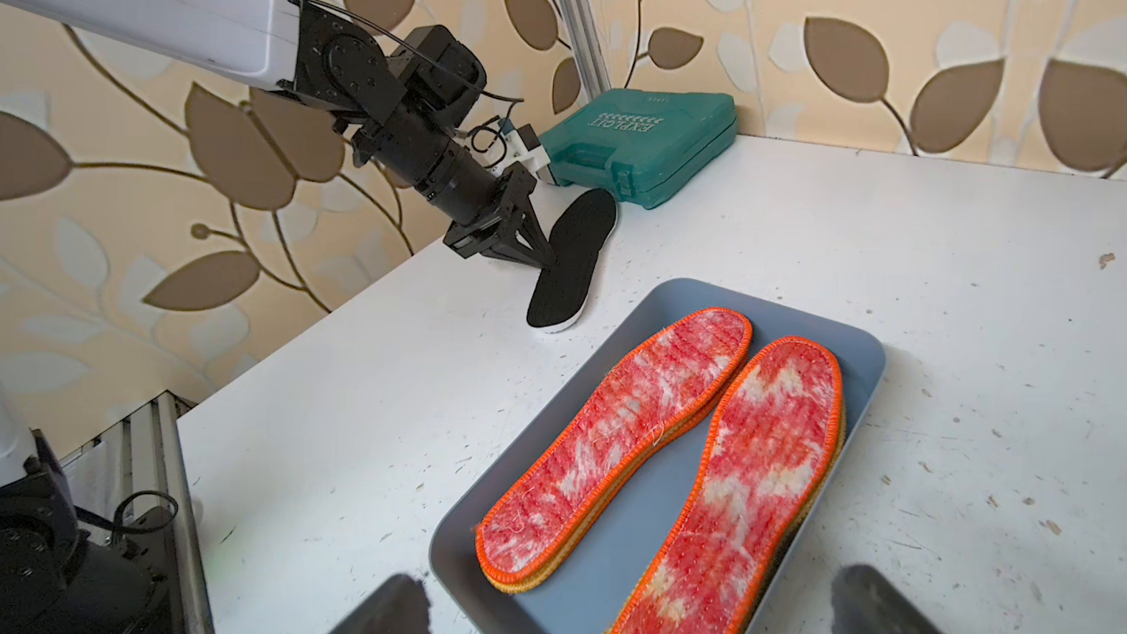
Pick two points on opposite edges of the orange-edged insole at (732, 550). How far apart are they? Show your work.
Real size ≈ 5.4 cm
Opposite edges: (676, 523), (771, 569)
Size in the image = √((771 - 676)² + (569 - 523)²) = 106 px
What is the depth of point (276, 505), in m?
0.42
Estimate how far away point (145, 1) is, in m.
0.29
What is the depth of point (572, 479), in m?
0.32
